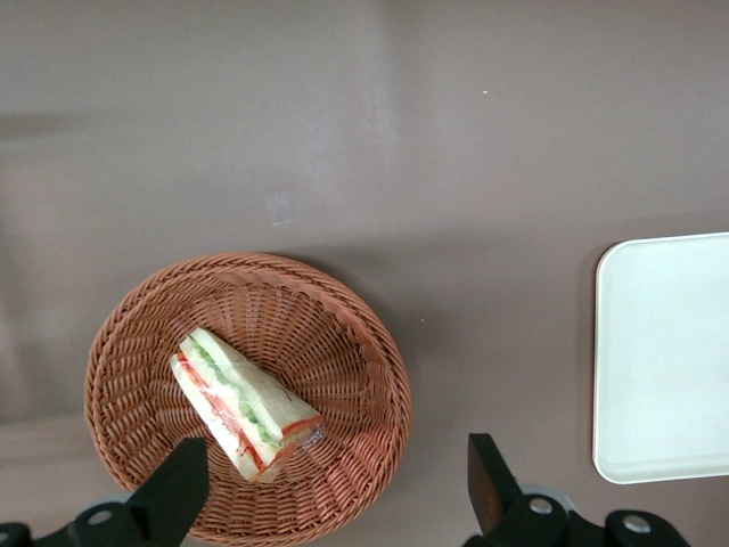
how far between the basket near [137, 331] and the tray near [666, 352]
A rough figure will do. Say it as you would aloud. Fifty-three centimetres
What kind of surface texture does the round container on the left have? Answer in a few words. A woven wicker texture
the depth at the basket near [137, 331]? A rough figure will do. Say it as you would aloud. Forty centimetres
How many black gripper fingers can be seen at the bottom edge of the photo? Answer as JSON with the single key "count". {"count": 2}
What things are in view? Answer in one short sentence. A wrapped sandwich in a brown basket, a pale tray and two black gripper fingers are seen over a grey-brown surface.
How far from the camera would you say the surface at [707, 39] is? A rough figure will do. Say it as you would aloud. Forty centimetres
